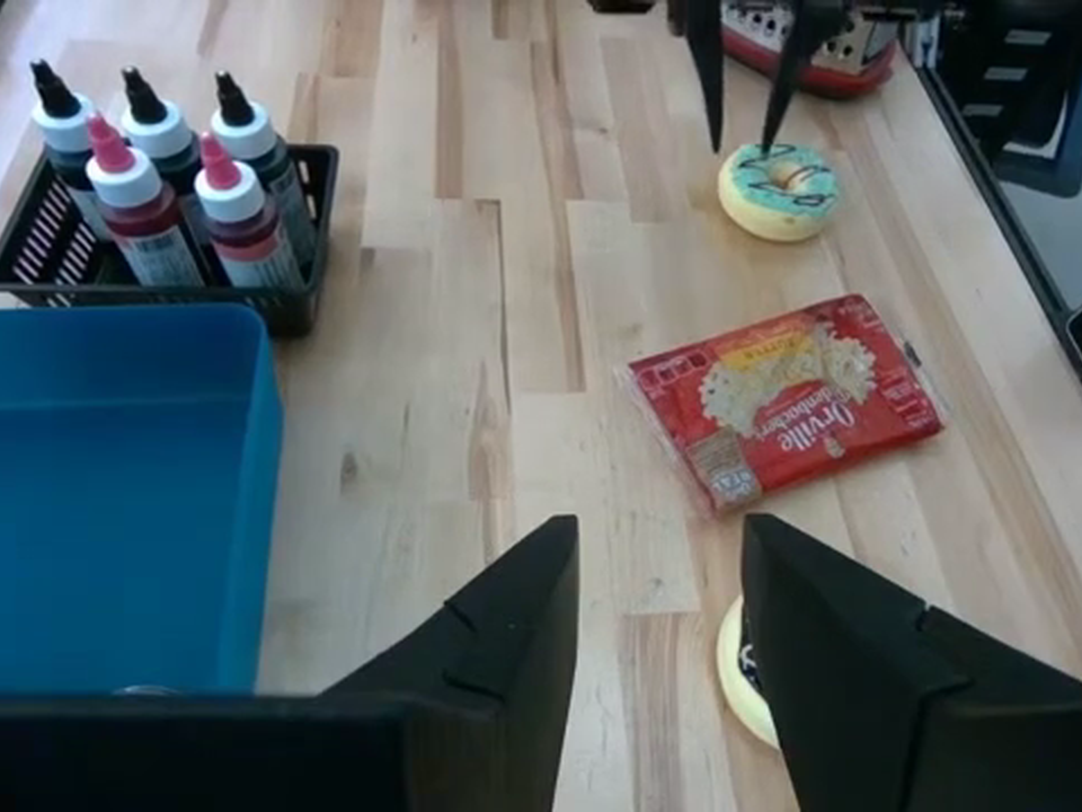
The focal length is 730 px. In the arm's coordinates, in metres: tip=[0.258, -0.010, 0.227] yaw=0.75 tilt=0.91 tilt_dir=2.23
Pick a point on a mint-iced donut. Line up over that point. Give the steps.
Mint-iced donut: at (776, 186)
Going straight down, the gripper lands at: (563, 753)
Gap right in the picture: about 0.132 m
Gap up in the picture: about 0.344 m
Picture right, in the arm's axes = (cos(yaw), sin(yaw)) = (cos(0.75), sin(0.75)) = (0.732, 0.682)
Picture up, in the arm's axes = (-sin(yaw), cos(yaw)) = (-0.682, 0.732)
Move = gap right * picture right + gap up * picture up = 0.132 * (0.732, 0.682) + 0.344 * (-0.682, 0.732) = (-0.138, 0.342) m
Target = tip + move = (0.258, -0.010) + (-0.138, 0.342) = (0.120, 0.332) m
Distance to move = sqrt((-0.138)^2 + 0.342^2) = 0.369 m
Lined up already (within 0.02 m)? 0.369 >= 0.02, so no
